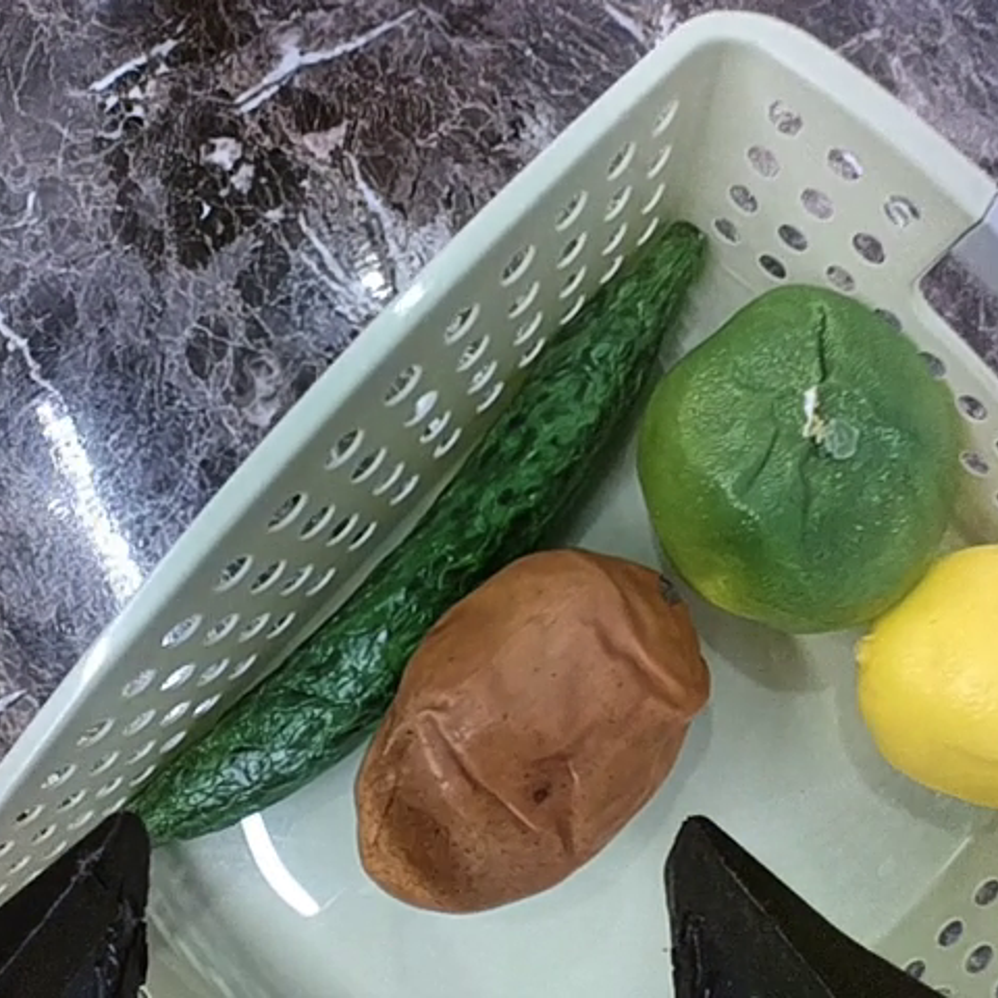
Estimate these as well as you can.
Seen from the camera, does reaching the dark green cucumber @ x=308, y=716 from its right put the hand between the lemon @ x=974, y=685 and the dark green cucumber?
yes
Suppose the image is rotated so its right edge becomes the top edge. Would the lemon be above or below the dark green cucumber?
above
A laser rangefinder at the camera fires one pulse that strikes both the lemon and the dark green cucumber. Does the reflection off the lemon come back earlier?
yes
